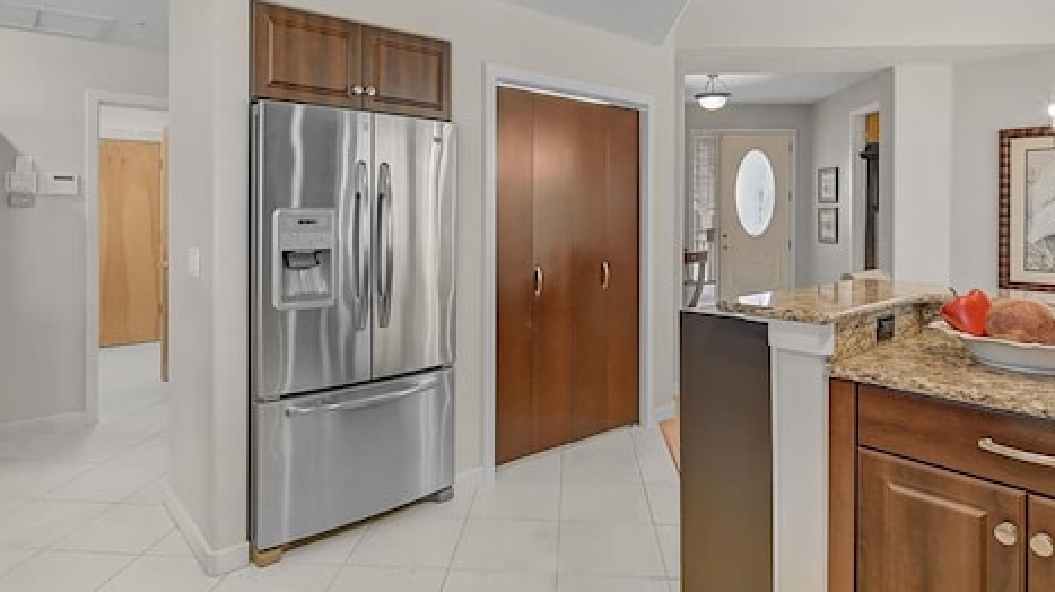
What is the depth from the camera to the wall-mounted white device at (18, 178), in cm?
387.8
